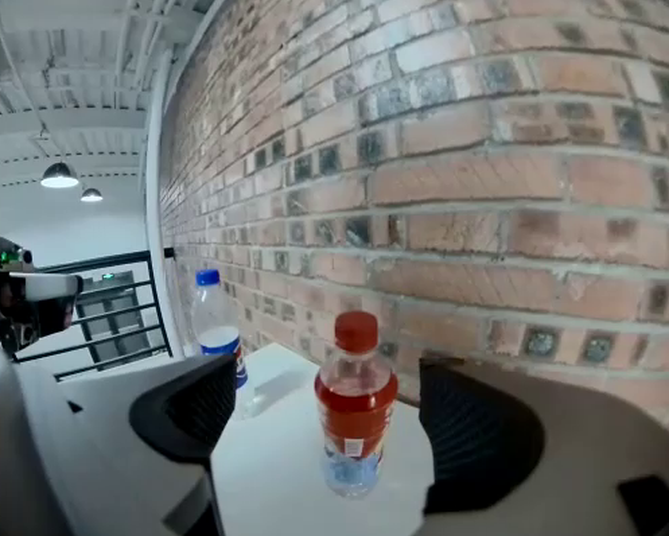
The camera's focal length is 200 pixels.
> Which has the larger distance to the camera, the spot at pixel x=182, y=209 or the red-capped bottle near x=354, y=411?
I think the spot at pixel x=182, y=209.
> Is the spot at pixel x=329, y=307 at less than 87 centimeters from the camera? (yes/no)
yes
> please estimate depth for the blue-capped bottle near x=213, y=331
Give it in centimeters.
The blue-capped bottle near x=213, y=331 sits about 24.0 centimeters away.
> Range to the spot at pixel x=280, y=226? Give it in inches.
About 16.6 inches from the camera.
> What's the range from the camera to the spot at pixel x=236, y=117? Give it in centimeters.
48.2 centimeters from the camera.
